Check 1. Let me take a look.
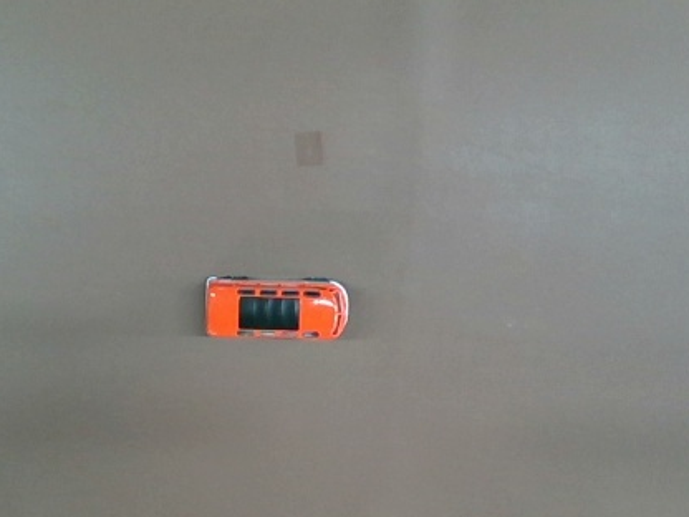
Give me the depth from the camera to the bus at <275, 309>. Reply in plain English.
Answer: Estimated at 535 millimeters.
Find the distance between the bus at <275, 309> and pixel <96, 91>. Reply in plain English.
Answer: Best guess: 242 millimeters.
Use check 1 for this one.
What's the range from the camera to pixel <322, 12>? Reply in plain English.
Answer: Around 564 millimeters.
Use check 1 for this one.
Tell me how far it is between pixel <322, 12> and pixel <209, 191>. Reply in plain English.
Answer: Straight line: 182 millimeters.
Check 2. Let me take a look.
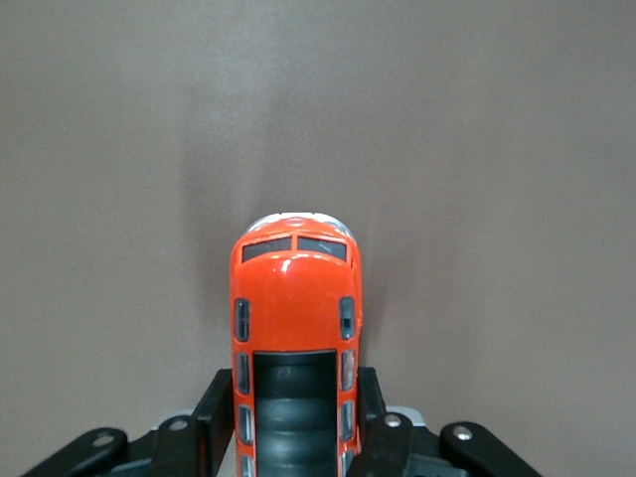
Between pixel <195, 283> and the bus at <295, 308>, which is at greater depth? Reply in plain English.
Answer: Farther: pixel <195, 283>
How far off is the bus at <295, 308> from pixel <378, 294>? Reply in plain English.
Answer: 55 millimeters
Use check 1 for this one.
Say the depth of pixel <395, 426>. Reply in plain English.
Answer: About 593 millimeters from the camera.
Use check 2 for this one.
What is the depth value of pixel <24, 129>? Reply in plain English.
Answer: I'd estimate 156 millimeters.
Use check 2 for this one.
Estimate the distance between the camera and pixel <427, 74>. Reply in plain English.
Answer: Roughly 162 millimeters from the viewpoint.
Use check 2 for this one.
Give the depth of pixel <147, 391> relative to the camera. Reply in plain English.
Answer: It's 167 millimeters away.
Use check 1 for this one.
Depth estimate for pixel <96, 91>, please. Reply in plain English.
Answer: It's roughly 550 millimeters from the lens.
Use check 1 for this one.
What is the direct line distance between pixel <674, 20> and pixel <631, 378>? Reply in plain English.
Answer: Looks like 325 millimeters.
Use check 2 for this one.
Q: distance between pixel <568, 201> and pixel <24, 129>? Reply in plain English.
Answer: Somewhere around 233 millimeters.
